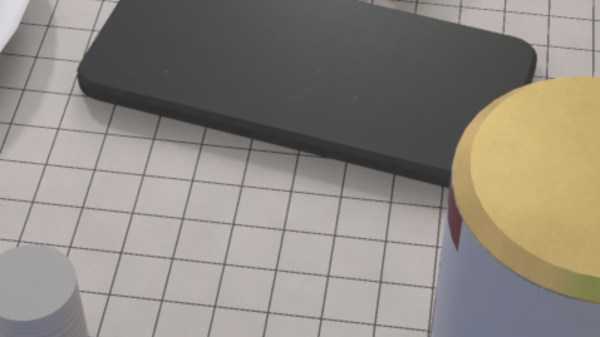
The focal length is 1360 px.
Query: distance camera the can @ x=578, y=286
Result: About 12.2in.
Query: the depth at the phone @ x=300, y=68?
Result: About 19.7in.
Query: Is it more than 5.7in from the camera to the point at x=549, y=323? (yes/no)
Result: Yes.
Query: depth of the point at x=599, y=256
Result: About 12.4in.
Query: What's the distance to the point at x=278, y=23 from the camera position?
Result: About 20.3in.
